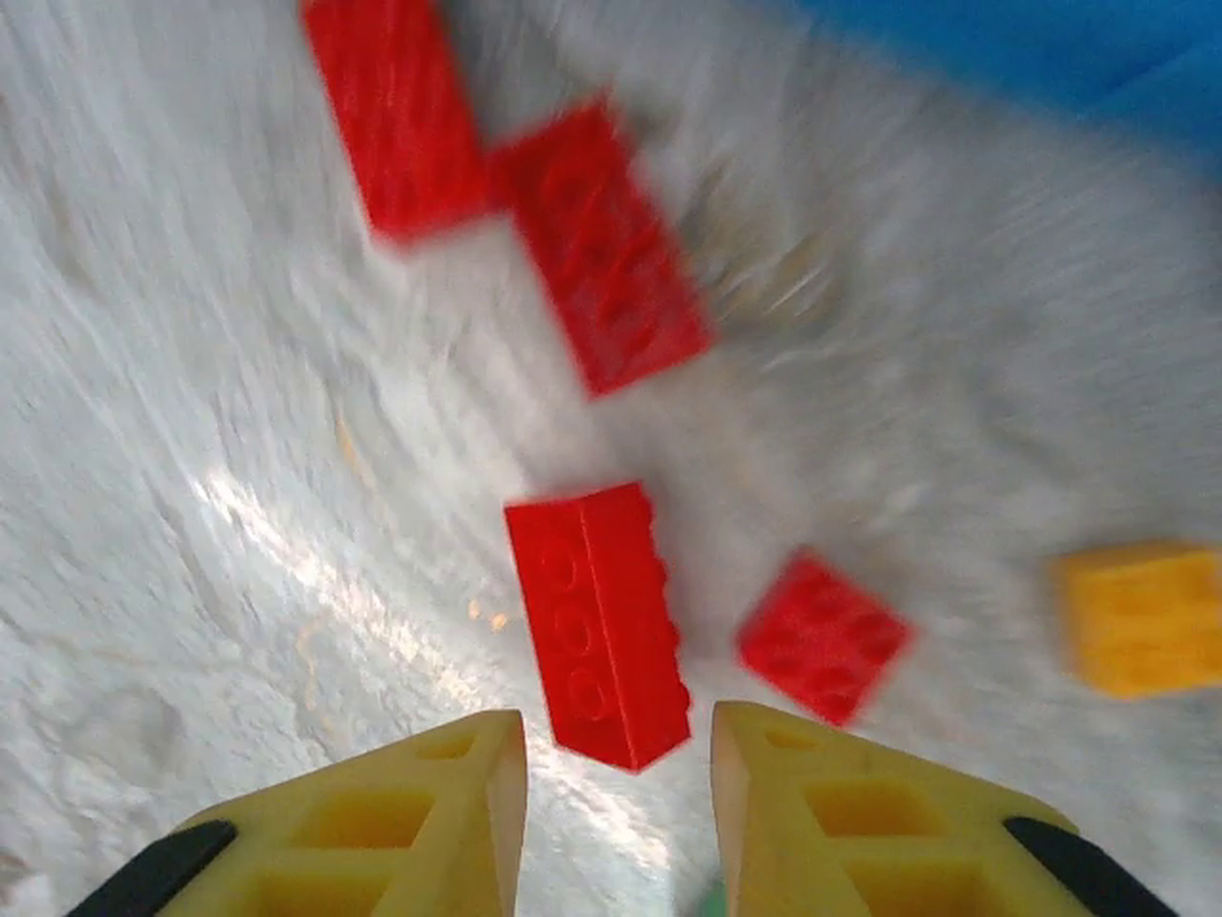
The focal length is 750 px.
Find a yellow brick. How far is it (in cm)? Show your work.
Position in the image: (1138, 602)
Edge pixels: (1133, 545), (1158, 692)
Apparent size = √((1158 - 1133)² + (692 - 545)²) = 149 px
True size ≈ 3.5 cm
Depth = focal length × true size / apparent size = 750 × 3.5 / 149 = 17.6 cm
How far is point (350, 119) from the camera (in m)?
0.181
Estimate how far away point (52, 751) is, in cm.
21.9
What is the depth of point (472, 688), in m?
0.207
